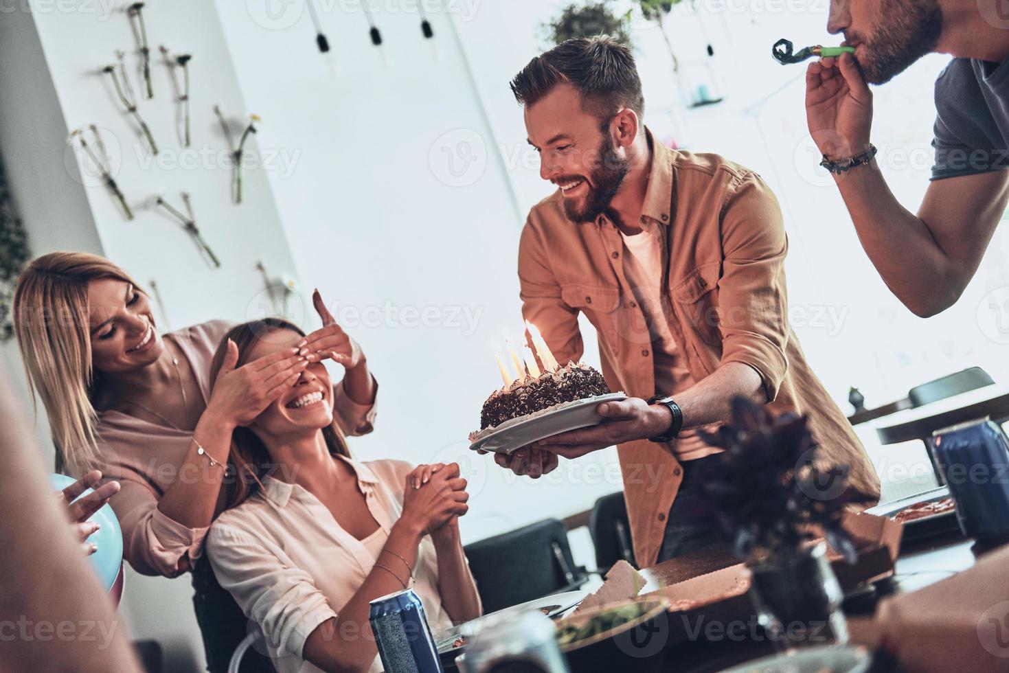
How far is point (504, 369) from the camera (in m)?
2.082
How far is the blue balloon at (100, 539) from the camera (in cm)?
230.1
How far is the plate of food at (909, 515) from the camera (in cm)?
132.7
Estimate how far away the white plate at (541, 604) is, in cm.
175.8
